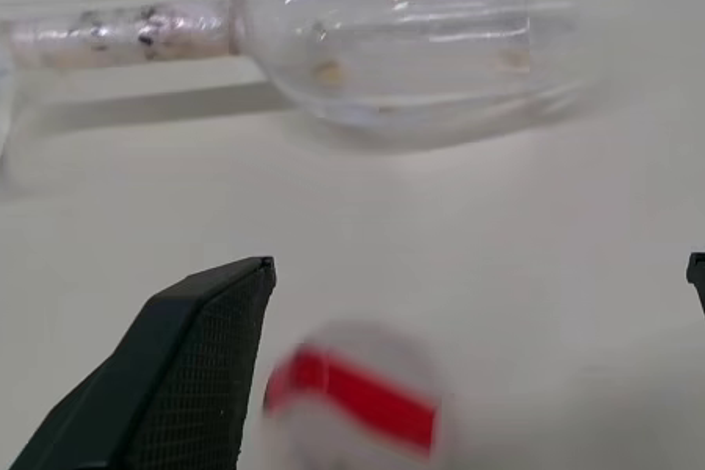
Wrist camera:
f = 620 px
the stem length: 3 inches
lens-to-stem distance: 8 inches
